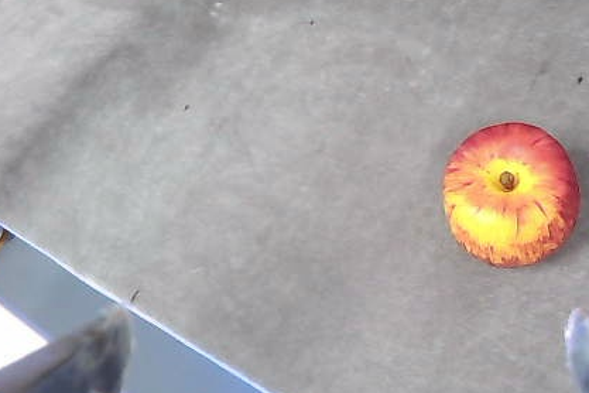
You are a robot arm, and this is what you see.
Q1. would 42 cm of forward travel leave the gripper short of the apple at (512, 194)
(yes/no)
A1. no

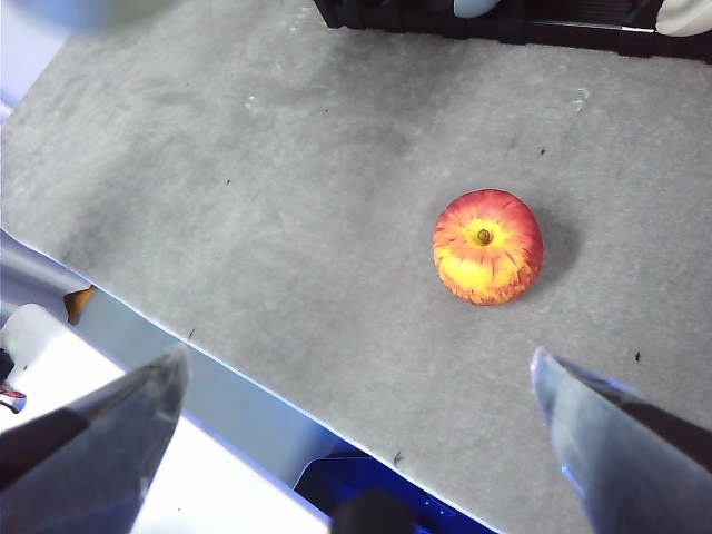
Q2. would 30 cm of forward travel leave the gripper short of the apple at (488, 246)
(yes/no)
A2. no

